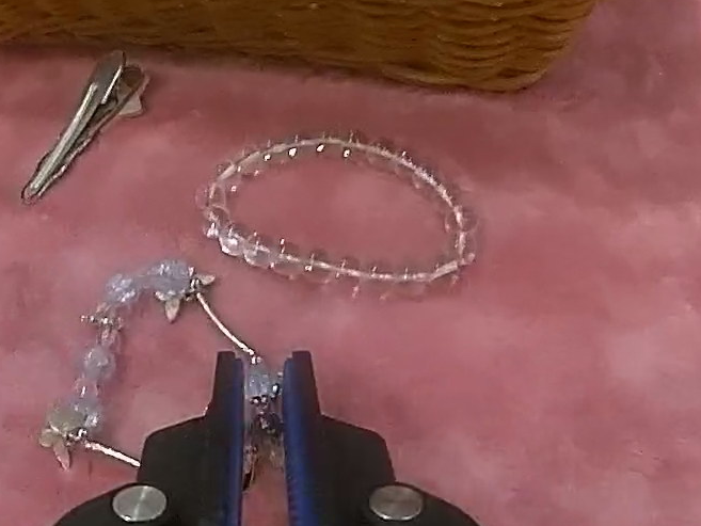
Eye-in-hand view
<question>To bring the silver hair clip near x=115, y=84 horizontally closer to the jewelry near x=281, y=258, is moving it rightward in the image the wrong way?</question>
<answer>no</answer>
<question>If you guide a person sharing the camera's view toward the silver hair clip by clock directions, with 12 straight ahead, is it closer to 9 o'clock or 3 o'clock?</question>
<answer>9 o'clock</answer>
